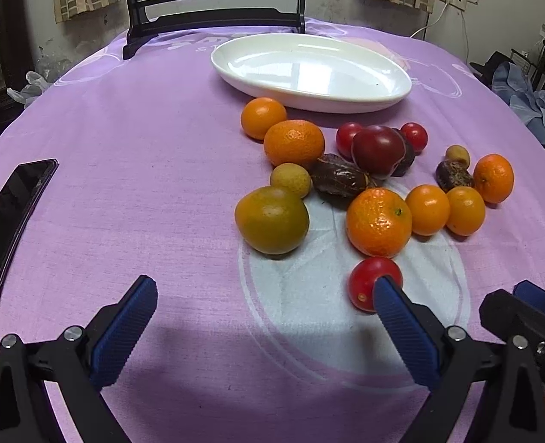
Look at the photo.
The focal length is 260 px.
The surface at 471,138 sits 0.253 meters from the camera.
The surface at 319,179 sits 0.166 meters from the camera.
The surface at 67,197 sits 0.174 meters from the camera.
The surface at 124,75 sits 0.314 meters from the camera.
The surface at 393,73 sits 0.297 meters from the camera.
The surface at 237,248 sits 0.158 meters from the camera.
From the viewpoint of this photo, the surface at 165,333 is 0.124 meters away.
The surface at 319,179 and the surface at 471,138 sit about 0.252 meters from each other.
